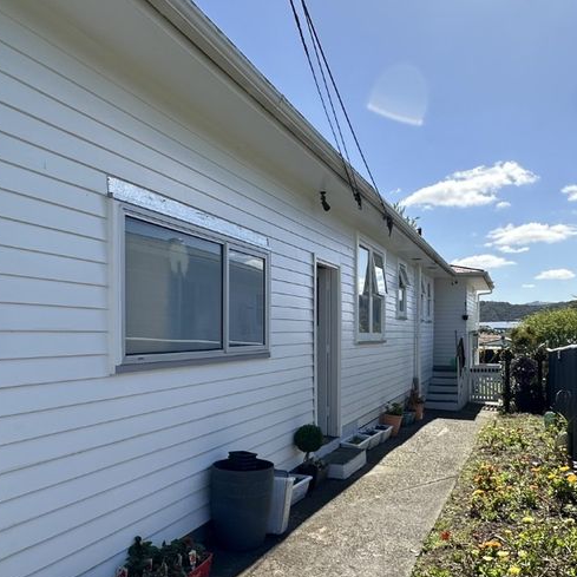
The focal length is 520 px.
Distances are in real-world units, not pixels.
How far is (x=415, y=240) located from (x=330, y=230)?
3.12m

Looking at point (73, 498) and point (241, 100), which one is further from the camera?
point (241, 100)

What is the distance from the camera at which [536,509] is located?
13.4 feet

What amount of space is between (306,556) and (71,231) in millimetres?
2868

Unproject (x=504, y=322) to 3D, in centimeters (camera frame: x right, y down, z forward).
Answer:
(1798, 292, 4223)

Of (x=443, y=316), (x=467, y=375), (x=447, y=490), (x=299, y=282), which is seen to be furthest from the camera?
(x=443, y=316)

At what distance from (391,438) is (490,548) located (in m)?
5.54

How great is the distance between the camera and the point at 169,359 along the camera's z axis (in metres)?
3.90

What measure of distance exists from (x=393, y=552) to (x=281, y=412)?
2.24m

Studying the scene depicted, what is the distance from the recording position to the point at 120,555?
3.40 m

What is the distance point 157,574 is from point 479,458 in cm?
466

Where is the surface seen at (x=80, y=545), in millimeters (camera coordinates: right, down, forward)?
(-1250, 1562, 3111)

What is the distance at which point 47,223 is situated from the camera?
3.13 meters

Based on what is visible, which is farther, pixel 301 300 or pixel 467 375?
pixel 467 375

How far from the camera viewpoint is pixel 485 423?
9.66 meters

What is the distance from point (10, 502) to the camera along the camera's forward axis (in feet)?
9.02

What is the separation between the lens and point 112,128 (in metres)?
3.68

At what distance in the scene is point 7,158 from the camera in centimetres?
295

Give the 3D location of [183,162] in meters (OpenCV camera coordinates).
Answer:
(-0.82, -0.98, 4.33)

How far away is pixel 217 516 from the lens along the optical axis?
13.6 ft

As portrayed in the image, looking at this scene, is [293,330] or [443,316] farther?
[443,316]

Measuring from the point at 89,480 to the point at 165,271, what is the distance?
1.56m

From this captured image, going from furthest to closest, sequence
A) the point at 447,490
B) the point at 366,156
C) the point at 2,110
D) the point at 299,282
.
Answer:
the point at 366,156 > the point at 299,282 > the point at 447,490 > the point at 2,110
